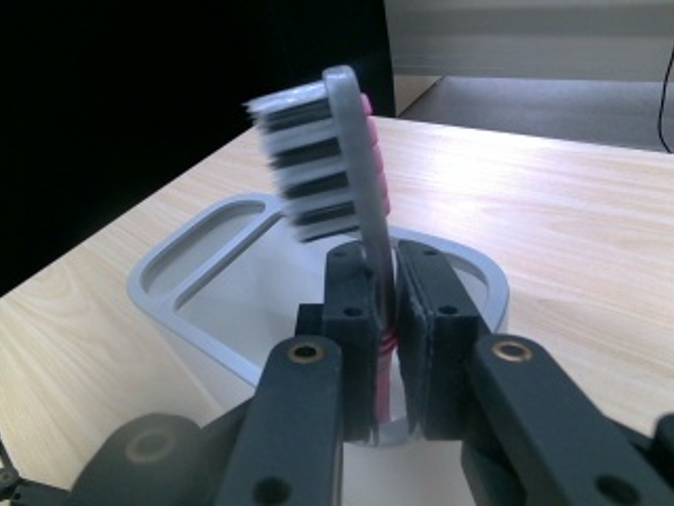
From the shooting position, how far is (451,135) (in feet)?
1.447

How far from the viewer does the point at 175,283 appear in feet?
0.657

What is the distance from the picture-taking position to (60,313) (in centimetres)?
38.3

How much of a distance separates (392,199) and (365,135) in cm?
30.6

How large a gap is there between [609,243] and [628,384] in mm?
105

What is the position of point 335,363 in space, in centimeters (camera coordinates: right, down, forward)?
(0.0, 1.6, 6.8)

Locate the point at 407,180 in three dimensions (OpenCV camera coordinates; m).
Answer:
(0.062, -0.064, 0.402)

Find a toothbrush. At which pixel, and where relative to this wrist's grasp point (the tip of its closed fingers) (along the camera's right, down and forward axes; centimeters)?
(348, 159), offset (-0.7, -2.6, -2.7)

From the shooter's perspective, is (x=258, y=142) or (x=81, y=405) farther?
(x=258, y=142)

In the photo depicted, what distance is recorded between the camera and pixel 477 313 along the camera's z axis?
0.077 metres

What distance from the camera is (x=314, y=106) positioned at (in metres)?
0.088

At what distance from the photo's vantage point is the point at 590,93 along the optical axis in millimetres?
1642

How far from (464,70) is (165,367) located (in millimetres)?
1447

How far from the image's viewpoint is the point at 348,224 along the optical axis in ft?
0.307

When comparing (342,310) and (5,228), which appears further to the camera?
(5,228)

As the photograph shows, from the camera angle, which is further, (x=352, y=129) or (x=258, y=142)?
(x=258, y=142)

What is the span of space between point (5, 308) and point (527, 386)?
1.558ft

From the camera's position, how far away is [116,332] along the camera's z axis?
346mm
